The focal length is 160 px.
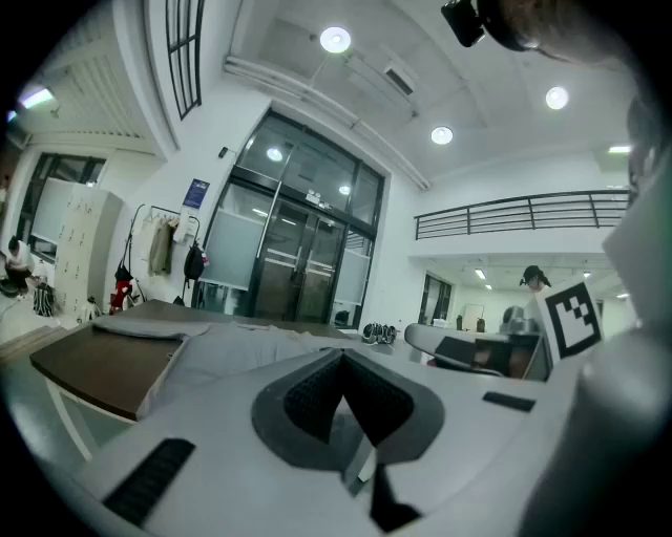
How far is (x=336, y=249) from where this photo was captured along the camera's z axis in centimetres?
343.1

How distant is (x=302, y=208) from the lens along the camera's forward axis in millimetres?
2985

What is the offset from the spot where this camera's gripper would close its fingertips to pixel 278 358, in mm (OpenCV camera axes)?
(-224, 262, 396)

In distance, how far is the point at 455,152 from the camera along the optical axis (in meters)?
3.024

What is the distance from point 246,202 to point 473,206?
4990 millimetres

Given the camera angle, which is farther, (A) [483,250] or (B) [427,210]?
(B) [427,210]

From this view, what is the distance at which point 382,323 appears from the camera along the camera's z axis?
3801 millimetres

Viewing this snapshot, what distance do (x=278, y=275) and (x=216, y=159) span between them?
224.9 cm

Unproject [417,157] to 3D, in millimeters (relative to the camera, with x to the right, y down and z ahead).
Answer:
(2214, -3204, 3692)

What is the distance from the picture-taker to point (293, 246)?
2932mm

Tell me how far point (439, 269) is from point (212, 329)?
20.652 feet

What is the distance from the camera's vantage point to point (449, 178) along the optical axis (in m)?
3.728

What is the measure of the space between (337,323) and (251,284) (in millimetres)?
2075

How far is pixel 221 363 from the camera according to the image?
369mm

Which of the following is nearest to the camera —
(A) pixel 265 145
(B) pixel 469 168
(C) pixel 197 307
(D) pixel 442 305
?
(C) pixel 197 307

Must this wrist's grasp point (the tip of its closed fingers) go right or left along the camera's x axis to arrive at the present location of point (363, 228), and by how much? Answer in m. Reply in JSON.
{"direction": "right", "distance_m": 0.581}

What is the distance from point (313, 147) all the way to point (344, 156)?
2.869 ft

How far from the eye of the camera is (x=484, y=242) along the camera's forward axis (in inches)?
107.71

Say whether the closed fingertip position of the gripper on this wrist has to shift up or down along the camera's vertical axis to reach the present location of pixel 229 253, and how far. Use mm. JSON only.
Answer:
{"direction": "up", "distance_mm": 340}

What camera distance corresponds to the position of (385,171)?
391.1cm

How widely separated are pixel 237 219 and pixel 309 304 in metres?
2.077

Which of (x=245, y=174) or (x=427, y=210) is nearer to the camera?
(x=245, y=174)

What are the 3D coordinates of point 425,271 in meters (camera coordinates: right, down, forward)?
(2.813, 0.030, 4.808)

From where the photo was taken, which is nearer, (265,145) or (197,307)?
(197,307)

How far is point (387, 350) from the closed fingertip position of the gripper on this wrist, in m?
3.301

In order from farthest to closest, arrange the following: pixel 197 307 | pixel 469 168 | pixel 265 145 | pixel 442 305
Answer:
pixel 442 305 > pixel 469 168 > pixel 265 145 > pixel 197 307

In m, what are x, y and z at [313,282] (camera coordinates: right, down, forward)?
(-0.523, 0.253, 3.166)
